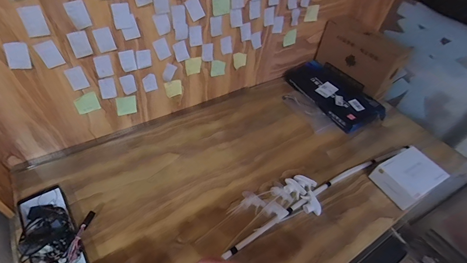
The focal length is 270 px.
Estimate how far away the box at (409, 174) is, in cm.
105.8
